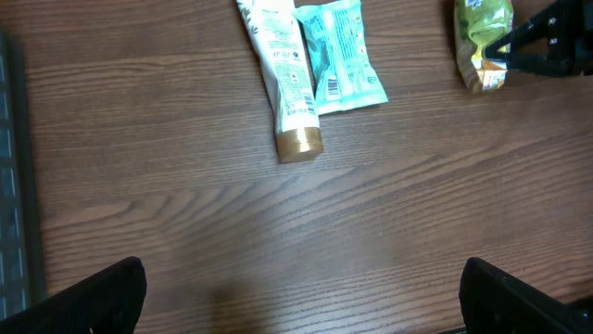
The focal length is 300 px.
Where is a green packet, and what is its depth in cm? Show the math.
Position in the image: (350, 89)
Edge pixels: (311, 62), (366, 48)
Apparent span = √((366 - 311)² + (62 - 48)²) = 57 px
Actual span ≈ 6.5 cm
Depth = focal length × actual span / apparent span = 300 × 6.5 / 57 = 34.2 cm
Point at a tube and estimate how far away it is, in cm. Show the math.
Position in the image: (266, 14)
Edge pixels: (264, 82), (308, 72)
Apparent span = √((308 - 264)² + (82 - 72)²) = 45 px
Actual span ≈ 5.0 cm
Depth = focal length × actual span / apparent span = 300 × 5.0 / 45 = 33.3 cm
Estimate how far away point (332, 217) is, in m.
0.35
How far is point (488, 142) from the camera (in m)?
0.38
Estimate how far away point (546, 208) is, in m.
0.38
